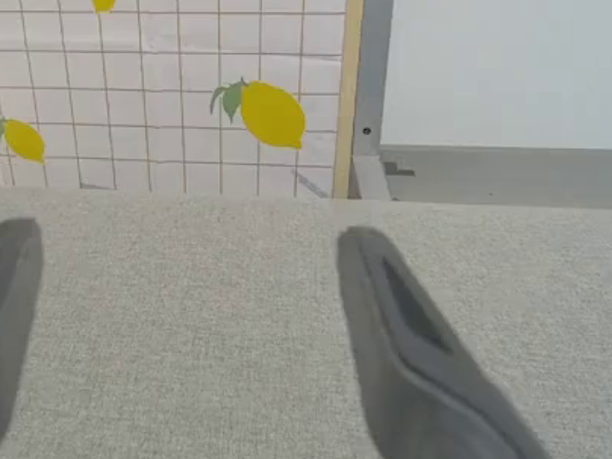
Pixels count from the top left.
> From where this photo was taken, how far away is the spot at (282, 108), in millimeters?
Roughly 931 mm.
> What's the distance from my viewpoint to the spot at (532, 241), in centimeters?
Around 41.9 cm.
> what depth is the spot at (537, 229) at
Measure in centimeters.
About 43.2 cm.
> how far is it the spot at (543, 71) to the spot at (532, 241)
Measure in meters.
I'd say 0.728 m.
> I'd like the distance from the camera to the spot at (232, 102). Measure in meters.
Roughly 0.927 m from the viewpoint.
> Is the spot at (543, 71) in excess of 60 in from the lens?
No.
